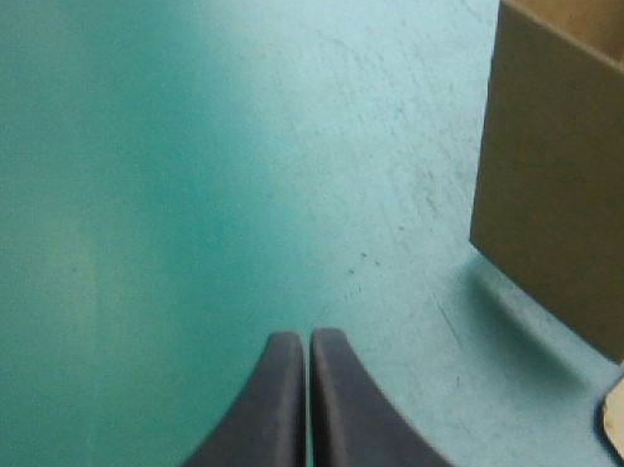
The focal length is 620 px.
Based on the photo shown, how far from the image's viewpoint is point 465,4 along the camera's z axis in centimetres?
47.4

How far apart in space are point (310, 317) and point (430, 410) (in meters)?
0.087

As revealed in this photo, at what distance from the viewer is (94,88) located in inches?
19.49

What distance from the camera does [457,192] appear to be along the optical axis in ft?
1.329

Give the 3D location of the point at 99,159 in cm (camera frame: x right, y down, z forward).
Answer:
(-15.9, -5.5, 46.2)

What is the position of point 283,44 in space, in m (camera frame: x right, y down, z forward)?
(-0.022, -0.148, 0.485)

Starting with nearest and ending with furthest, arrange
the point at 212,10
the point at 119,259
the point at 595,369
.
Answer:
1. the point at 595,369
2. the point at 119,259
3. the point at 212,10

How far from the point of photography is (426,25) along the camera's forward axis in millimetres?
471

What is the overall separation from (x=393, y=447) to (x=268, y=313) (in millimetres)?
313

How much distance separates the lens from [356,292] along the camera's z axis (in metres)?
0.385

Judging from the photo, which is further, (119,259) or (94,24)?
(94,24)

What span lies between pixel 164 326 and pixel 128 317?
0.086 feet

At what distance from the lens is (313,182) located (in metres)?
0.425

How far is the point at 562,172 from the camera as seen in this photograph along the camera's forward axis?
0.255m

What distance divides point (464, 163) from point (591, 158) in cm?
17.9

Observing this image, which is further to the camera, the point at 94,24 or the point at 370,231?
the point at 94,24

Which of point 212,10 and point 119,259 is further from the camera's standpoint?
point 212,10

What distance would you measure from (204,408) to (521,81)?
0.819 feet

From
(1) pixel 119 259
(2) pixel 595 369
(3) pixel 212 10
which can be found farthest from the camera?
(3) pixel 212 10

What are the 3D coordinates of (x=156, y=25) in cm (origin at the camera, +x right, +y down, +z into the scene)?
(-13.0, -17.4, 51.6)

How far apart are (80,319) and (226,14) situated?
0.890 feet

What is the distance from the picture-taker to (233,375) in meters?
0.374

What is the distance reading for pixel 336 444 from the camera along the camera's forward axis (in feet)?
0.263
